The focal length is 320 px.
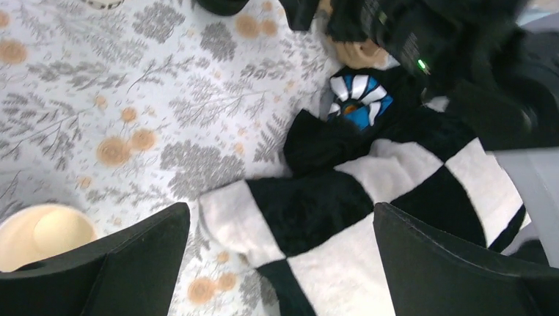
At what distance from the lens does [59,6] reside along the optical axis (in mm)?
412

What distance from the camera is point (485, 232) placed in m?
0.484

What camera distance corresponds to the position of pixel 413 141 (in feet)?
1.708

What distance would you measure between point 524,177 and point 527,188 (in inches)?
0.49

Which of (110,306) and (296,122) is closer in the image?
(110,306)

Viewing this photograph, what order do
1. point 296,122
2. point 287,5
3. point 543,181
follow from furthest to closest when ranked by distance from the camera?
point 296,122 > point 287,5 > point 543,181

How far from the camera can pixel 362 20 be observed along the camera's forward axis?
0.281 meters

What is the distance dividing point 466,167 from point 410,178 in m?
0.106

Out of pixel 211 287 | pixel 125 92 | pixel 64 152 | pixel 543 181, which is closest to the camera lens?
pixel 543 181

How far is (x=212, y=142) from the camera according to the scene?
49.5cm

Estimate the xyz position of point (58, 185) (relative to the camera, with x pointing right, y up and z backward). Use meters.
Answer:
(-0.279, -0.034, -0.402)

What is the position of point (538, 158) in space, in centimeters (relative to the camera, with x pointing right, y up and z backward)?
(19.0, 0.0, -22.4)

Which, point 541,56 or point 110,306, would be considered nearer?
point 110,306

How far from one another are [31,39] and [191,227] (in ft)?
1.038

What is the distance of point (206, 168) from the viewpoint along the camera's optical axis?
0.489m

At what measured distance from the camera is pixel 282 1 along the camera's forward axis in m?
0.338

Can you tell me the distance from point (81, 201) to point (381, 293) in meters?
0.417

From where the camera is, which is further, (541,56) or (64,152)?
(64,152)

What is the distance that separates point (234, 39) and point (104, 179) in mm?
289

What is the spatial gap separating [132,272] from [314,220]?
35.3cm

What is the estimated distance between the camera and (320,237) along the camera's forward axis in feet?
1.387

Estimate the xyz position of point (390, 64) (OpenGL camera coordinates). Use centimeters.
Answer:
(24.0, 20.2, -67.7)

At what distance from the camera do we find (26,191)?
0.387 meters
